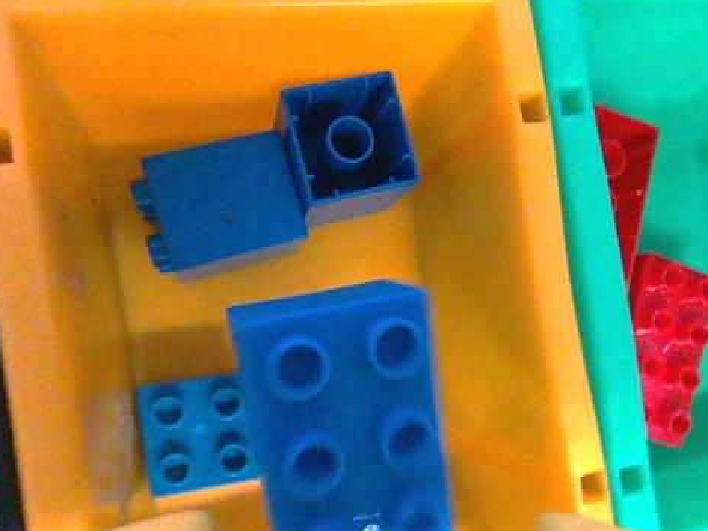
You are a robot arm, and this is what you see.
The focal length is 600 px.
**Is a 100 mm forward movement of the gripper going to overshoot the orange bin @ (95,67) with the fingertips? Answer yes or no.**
Yes

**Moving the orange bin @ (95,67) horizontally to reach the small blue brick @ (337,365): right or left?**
right

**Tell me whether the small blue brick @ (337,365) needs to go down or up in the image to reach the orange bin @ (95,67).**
up

